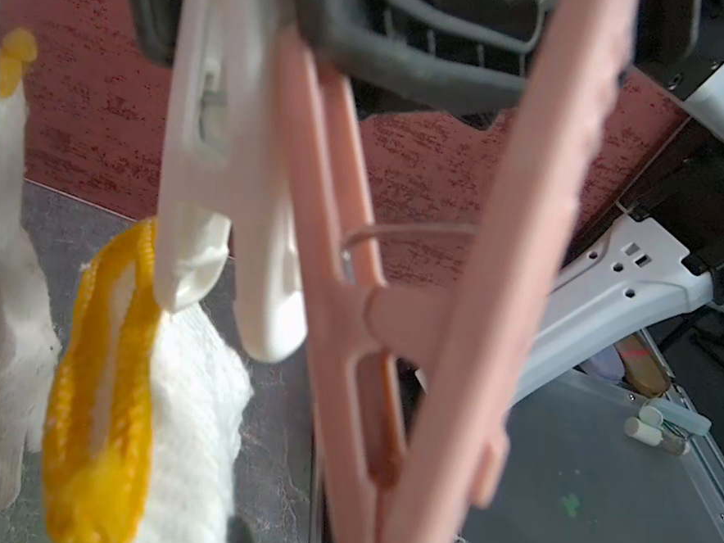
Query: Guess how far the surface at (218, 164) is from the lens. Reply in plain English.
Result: Close to 0.073 meters.
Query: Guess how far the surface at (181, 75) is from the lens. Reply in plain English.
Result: Close to 0.070 meters.
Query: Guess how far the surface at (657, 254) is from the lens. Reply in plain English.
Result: Close to 0.439 meters.
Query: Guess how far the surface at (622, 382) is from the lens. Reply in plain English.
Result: Close to 0.941 meters.
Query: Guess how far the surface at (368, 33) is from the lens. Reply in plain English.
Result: Close to 0.068 meters.
